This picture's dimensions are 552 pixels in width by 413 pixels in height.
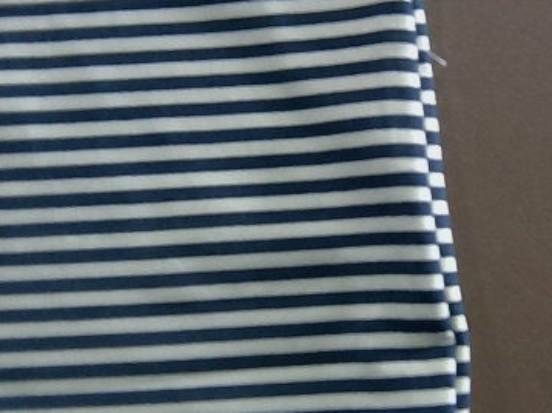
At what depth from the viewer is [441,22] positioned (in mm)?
161

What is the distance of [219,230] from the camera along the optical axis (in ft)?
0.538

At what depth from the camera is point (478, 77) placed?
0.159 meters

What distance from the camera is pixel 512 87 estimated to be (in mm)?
157

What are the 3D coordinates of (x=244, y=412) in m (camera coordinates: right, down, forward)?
(-0.007, 0.044, 0.155)

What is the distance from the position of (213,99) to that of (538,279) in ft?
0.280

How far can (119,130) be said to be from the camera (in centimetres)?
17.2

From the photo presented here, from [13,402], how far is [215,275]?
5.2 centimetres

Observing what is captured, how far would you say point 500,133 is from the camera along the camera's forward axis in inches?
6.18

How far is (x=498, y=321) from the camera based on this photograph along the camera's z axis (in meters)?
0.154

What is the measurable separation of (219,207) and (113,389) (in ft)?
0.150

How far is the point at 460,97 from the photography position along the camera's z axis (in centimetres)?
15.9

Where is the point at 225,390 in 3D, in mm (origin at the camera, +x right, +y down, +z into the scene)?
(-11, 40, 156)

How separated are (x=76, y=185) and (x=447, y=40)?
9.2 centimetres

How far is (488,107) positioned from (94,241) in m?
0.095

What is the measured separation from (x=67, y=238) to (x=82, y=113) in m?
0.030

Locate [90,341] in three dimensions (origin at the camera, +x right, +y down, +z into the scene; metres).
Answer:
(-0.041, 0.030, 0.164)

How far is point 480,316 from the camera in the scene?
0.506 feet
